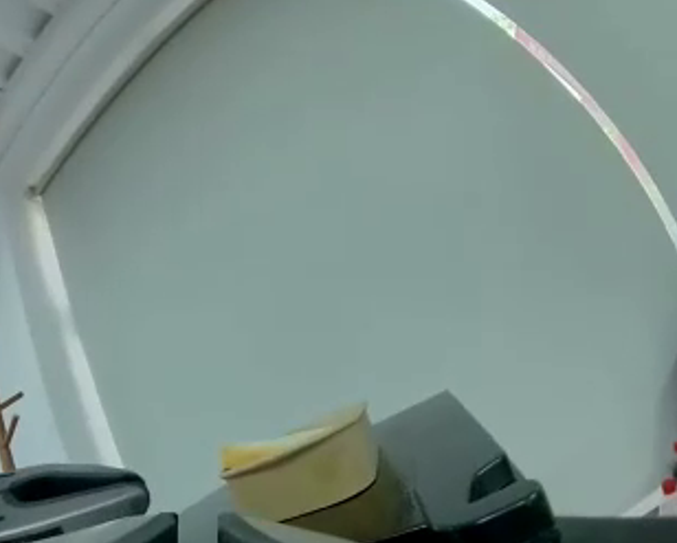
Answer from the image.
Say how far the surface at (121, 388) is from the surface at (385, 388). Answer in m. 0.840 meters.
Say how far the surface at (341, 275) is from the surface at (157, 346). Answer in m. 0.594 meters.
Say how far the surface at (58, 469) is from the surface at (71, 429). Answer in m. 0.937 meters.
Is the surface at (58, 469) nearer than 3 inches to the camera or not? No.
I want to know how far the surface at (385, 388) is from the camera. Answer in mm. 777 millimeters.
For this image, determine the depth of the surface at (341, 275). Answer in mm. 840 millimeters.
